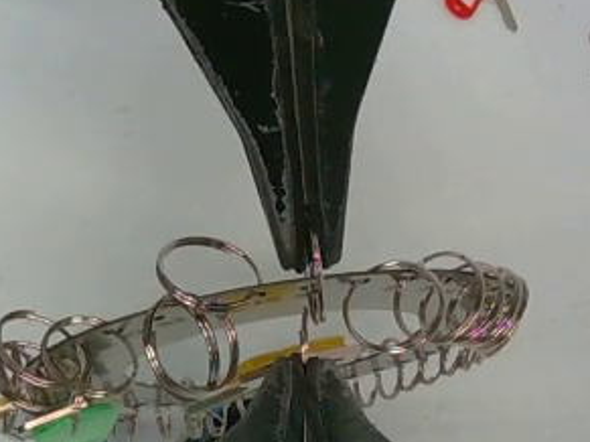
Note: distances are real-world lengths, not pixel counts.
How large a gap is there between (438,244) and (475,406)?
9.0 centimetres

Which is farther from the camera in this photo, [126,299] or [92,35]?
[92,35]

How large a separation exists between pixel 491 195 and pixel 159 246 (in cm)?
19.5

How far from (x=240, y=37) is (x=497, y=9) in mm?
437

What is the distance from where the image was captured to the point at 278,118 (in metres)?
0.132

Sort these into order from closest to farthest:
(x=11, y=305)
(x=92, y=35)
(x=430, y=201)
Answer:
(x=11, y=305) < (x=92, y=35) < (x=430, y=201)

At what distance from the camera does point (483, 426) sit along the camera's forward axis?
39.6cm

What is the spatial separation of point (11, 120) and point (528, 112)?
0.984 feet

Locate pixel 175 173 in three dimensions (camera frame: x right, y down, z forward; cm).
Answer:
(-5.9, -2.3, 39.8)

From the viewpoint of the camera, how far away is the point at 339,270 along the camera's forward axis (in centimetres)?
40.3

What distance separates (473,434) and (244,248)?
0.489 feet

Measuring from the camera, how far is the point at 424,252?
16.81 inches

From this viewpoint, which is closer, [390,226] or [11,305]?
[11,305]

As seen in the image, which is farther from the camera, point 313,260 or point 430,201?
point 430,201

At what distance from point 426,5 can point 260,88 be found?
1.309 ft

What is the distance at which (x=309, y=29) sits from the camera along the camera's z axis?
122 mm

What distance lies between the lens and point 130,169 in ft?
1.281

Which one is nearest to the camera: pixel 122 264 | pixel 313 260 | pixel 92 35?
pixel 313 260

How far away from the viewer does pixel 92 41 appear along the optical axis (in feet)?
1.355

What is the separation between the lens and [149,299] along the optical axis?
0.367 meters

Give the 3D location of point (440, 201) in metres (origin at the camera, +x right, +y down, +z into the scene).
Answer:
(0.081, -0.010, 0.444)

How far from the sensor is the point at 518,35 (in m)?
0.517

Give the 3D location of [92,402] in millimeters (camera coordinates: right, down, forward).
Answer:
(-53, 47, 204)
